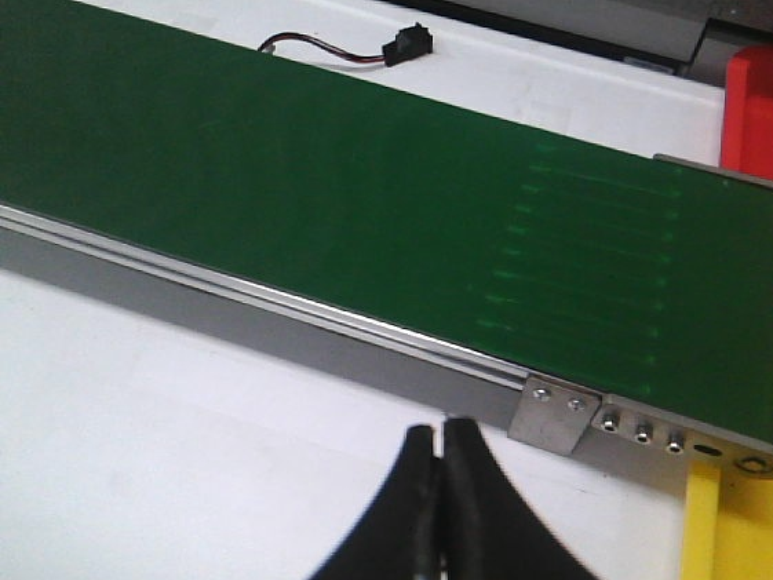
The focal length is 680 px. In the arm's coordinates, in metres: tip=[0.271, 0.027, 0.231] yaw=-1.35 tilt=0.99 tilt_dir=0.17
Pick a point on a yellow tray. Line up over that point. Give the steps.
Yellow tray: at (761, 575)
Spot straight below the gripper: below the image
Offset right in the image ~ 0.161 m
Offset up in the image ~ 0.038 m
Image right, in the arm's axes = (cos(yaw), sin(yaw)) = (cos(-1.35), sin(-1.35)) = (0.219, -0.976)
Image up, in the arm's axes = (-sin(yaw), cos(yaw)) = (0.976, 0.219)
Move = offset right * image right + offset up * image up = 0.161 * (0.219, -0.976) + 0.038 * (0.976, 0.219) = (0.072, -0.149) m
Goal = tip + move = (0.271, 0.027) + (0.072, -0.149) = (0.343, -0.122) m
Length of the move = sqrt(0.072**2 + (-0.149)**2) = 0.165 m
Lined up to begin with (within 0.02 m)? 0.165 >= 0.02, so no
